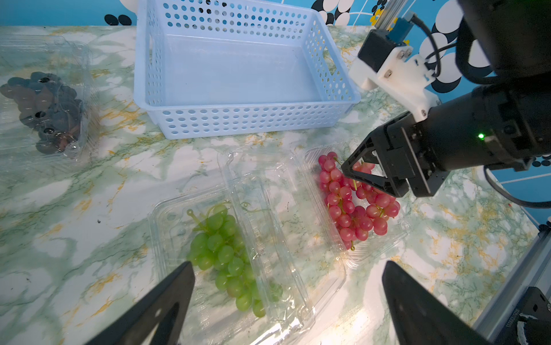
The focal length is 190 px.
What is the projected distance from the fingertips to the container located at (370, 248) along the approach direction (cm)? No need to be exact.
16 cm
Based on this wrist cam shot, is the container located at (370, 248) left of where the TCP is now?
no
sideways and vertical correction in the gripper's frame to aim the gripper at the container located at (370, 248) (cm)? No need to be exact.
right by 14 cm / down by 18 cm
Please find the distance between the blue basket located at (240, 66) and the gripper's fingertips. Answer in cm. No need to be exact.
41 cm
